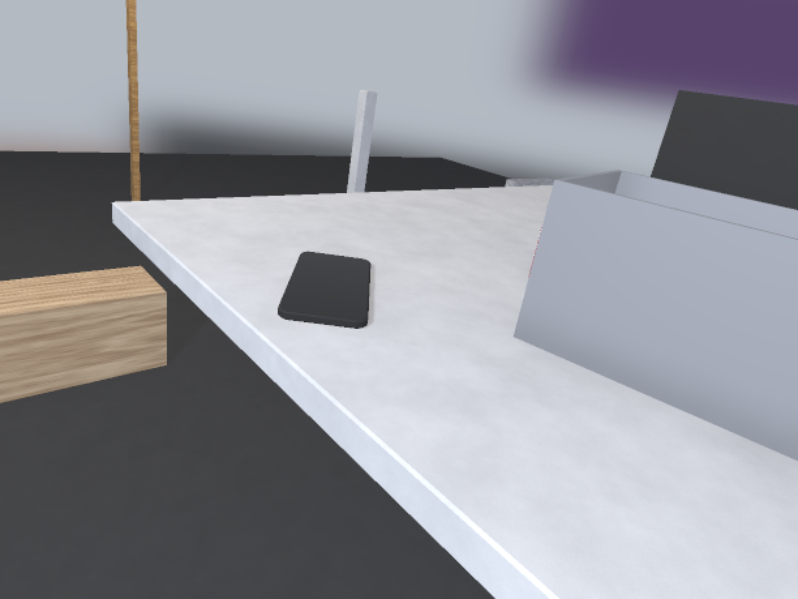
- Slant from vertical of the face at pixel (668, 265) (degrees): 0
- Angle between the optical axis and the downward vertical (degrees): 67
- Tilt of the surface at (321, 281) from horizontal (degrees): 0
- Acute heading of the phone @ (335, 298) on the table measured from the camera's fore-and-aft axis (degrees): 6
